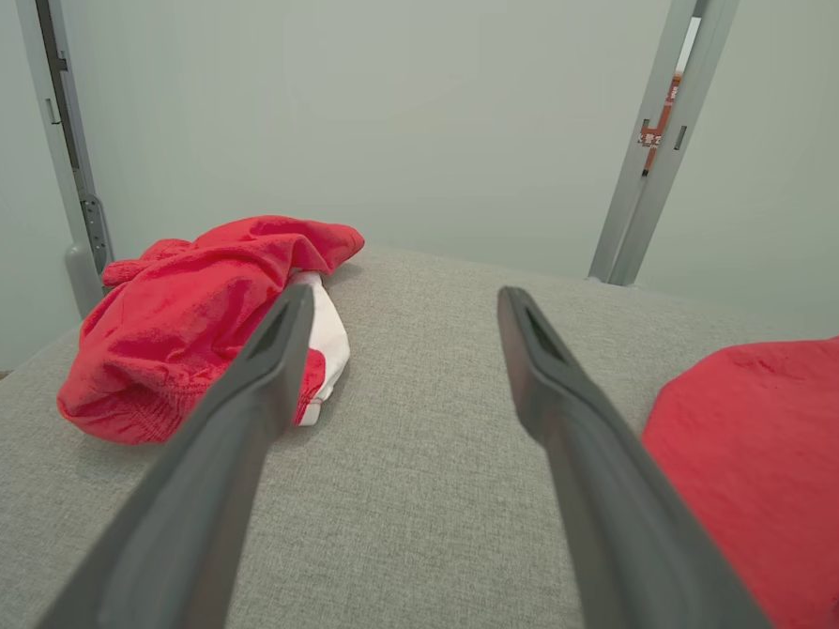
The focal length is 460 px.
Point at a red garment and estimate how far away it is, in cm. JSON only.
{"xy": [167, 329], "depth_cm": 23.2}
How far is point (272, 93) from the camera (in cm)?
74.8
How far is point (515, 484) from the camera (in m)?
0.244
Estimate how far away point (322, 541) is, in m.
0.214
